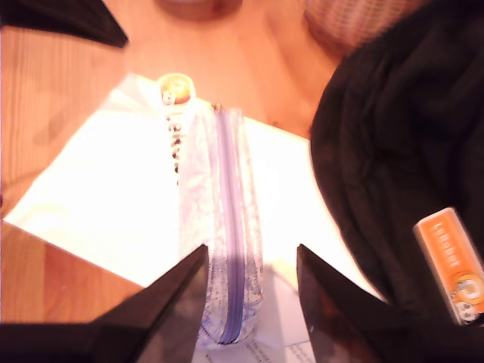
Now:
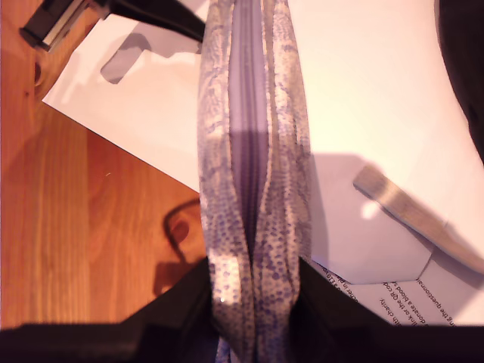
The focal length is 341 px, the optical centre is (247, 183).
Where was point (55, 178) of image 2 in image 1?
[12, 293]
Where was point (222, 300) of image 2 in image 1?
moved
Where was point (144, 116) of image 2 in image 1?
[98, 235]
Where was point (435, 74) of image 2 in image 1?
[314, 199]
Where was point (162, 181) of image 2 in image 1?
[114, 289]
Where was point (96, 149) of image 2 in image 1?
[53, 265]
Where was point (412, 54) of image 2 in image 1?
[298, 186]
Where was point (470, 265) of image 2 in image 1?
hidden
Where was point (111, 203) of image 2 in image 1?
[66, 312]
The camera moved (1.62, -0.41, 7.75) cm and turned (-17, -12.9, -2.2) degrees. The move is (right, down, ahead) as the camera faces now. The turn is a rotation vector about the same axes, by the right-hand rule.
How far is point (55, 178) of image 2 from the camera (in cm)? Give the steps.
In image 1: (12, 293)
Lens distortion: small
Without the rotation = (12, 293) rotated by (17, 12.9, 2.2) degrees = (117, 175)
Disparity in x = 117 - 55 = 62 px
Pixels from centre = 117 - 247 = -130 px
Depth = (focal length * move right - pixels from centre * move ahead) / disparity = (341 * 1.62 - (-130) * 7.75) / 62 = (552.42 - (-1007.5)) / 62 = 1559.92 / 62 = 25.2 cm
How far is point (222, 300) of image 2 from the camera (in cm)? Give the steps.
In image 1: it moved, so can't triangulate
Estimated depth: about 8.2 cm
